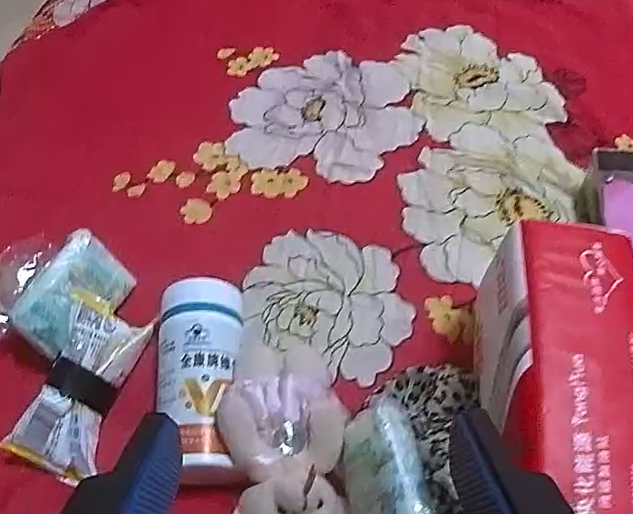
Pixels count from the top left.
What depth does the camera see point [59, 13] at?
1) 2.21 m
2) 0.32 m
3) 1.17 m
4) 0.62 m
4
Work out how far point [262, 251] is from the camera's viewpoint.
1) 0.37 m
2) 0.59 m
1
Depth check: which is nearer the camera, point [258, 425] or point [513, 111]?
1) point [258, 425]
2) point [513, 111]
1
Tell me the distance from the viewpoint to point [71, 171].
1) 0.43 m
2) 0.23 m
1
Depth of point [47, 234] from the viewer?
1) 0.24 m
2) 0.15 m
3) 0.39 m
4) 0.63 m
3
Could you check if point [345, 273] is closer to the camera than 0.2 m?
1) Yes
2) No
2
